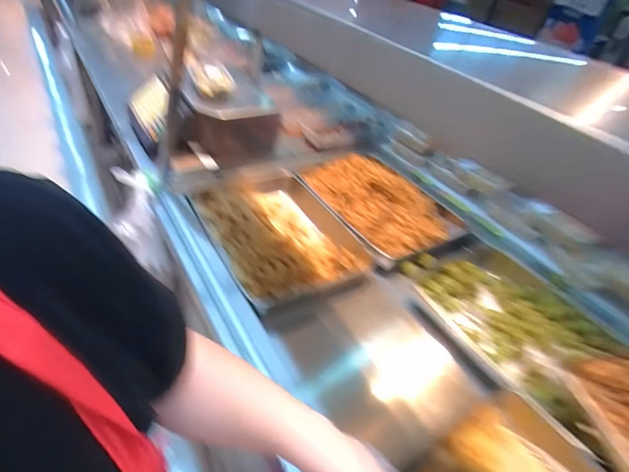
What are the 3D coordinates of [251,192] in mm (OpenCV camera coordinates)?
(-169, -115, 1001)

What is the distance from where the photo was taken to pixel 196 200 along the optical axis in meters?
0.945

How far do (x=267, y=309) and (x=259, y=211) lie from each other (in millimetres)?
317

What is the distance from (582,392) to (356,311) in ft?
1.293

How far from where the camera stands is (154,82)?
41.97 inches

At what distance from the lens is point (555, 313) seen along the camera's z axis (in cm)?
87.6

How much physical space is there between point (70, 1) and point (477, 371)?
8.664 feet

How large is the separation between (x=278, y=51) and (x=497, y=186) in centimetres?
108.6

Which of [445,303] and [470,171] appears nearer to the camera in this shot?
[445,303]

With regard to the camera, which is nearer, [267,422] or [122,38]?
[267,422]

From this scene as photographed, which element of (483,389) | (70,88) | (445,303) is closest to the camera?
(483,389)

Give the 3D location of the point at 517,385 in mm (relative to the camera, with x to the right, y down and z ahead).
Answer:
(345, 257, 688)

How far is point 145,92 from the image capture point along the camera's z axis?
3.591 feet

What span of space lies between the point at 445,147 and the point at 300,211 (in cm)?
51.6

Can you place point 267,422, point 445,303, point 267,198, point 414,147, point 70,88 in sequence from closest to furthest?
1. point 267,422
2. point 445,303
3. point 267,198
4. point 414,147
5. point 70,88

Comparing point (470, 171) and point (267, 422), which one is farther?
point (470, 171)

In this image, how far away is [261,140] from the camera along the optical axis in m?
1.151

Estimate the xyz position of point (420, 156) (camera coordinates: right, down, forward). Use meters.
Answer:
(0.337, -0.256, 1.263)

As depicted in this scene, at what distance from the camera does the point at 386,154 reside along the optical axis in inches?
49.90

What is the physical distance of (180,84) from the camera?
3.379 feet

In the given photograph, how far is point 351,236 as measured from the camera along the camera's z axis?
960mm

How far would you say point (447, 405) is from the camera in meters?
0.711

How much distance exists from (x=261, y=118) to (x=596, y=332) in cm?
93.3
